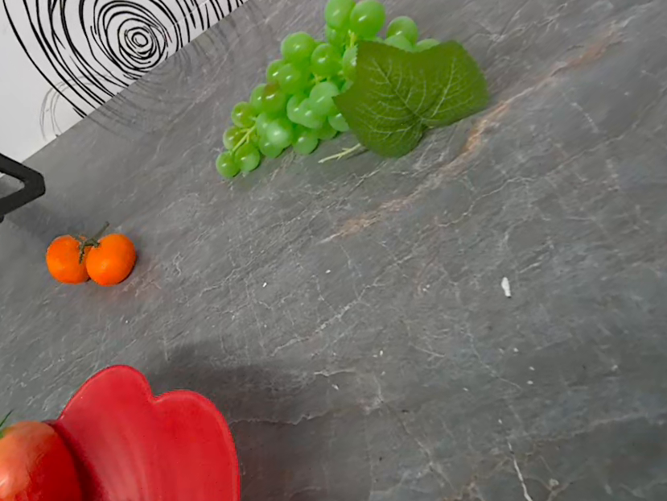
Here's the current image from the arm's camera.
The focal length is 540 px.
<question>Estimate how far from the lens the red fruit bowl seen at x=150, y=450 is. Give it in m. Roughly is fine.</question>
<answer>0.29 metres.</answer>
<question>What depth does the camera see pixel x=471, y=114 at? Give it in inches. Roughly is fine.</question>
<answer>It's 12 inches away.</answer>
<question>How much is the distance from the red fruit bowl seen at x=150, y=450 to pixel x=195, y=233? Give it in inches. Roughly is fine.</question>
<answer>About 7 inches, straight-line.</answer>
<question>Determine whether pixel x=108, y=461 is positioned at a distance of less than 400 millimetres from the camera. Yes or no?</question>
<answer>Yes</answer>
